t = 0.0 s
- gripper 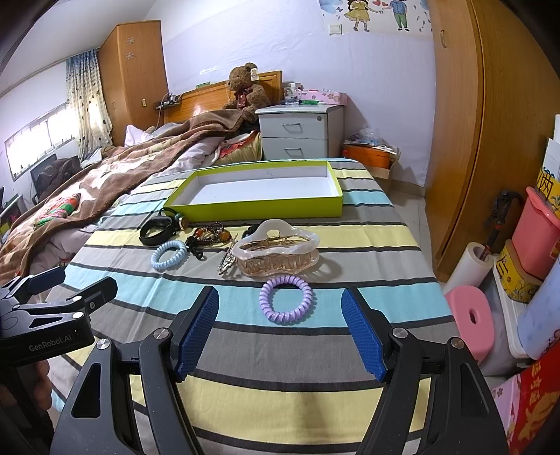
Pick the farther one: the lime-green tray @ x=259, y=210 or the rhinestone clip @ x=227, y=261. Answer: The lime-green tray.
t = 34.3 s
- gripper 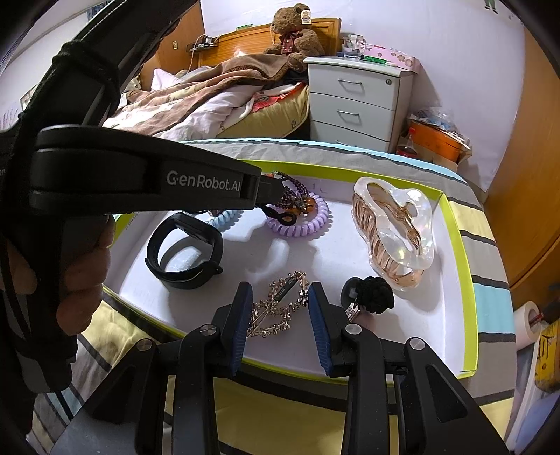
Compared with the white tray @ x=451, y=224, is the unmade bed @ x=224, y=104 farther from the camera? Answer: Yes.
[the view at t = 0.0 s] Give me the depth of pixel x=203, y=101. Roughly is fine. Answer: About 160 cm.
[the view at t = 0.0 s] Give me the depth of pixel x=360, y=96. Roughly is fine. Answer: About 112 cm.
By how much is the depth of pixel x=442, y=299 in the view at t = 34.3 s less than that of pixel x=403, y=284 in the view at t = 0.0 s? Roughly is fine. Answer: 8 cm.
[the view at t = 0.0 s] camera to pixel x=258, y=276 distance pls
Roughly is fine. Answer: About 23 cm.
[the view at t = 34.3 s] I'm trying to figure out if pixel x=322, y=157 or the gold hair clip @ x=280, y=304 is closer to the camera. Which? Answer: The gold hair clip @ x=280, y=304.
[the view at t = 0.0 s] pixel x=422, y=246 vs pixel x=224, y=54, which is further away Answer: Pixel x=224, y=54.
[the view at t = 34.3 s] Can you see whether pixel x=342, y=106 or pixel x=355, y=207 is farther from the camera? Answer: Pixel x=342, y=106.
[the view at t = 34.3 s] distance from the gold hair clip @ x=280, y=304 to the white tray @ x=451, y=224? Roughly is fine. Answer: About 14 cm.
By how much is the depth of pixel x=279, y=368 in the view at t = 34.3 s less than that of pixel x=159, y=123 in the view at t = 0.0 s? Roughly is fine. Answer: 177 cm.
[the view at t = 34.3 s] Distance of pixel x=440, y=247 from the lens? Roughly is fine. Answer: About 14 cm.
